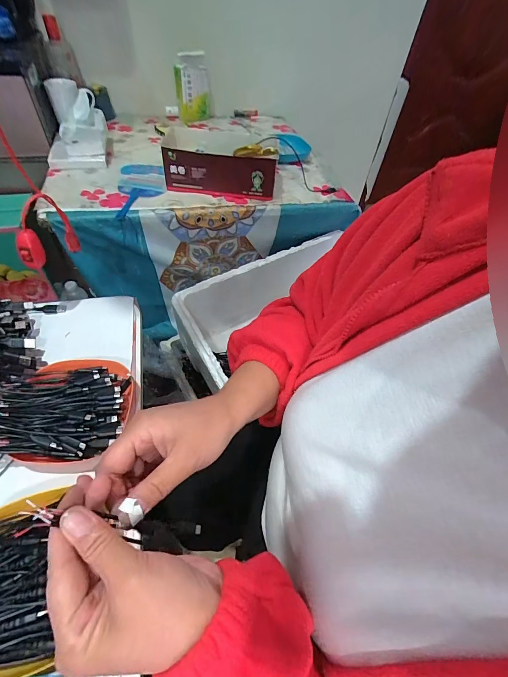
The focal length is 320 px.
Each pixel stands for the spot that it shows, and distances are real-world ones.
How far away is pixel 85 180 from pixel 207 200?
11.35 inches

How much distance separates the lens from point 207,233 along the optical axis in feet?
2.542

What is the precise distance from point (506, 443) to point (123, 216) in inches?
28.54

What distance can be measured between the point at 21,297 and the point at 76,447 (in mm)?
675

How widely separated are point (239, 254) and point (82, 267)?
0.389 metres

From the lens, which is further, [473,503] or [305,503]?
[305,503]

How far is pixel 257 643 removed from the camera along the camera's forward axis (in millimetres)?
174

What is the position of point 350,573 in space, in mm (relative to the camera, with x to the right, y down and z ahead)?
(61, 149, 204)

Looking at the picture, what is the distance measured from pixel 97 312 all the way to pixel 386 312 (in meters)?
0.463

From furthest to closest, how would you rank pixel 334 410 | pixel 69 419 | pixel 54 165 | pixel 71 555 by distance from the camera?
pixel 54 165
pixel 69 419
pixel 334 410
pixel 71 555

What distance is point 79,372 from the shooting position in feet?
1.394

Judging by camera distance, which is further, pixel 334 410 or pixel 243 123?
pixel 243 123

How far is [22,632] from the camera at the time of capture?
0.261 meters

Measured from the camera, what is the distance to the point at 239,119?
1.054 metres

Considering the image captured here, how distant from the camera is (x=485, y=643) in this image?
0.477 ft

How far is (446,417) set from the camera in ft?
0.620

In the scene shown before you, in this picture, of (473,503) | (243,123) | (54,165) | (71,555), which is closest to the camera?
(473,503)

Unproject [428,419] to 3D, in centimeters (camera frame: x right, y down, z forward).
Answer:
(10.7, 4.9, 19.7)

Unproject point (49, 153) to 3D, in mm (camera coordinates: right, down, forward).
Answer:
(-472, -428, 746)

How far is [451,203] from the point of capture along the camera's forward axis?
200mm

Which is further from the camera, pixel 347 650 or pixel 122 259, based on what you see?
pixel 122 259

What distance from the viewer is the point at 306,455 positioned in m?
0.271

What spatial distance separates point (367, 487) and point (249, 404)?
4.82 inches
